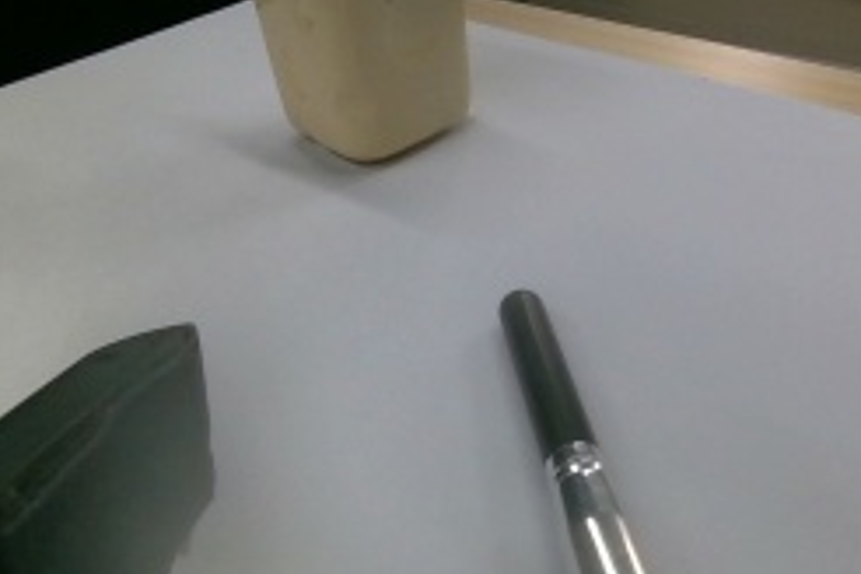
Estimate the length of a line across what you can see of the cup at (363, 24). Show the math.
Real size ≈ 9.7 cm
Endpoints: (268, 48), (461, 0)
Apparent size = √((461 − 268)² + (48 − 0)²) = 199 px
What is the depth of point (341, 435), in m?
0.244
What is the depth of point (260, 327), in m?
0.290
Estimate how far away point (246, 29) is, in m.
0.563
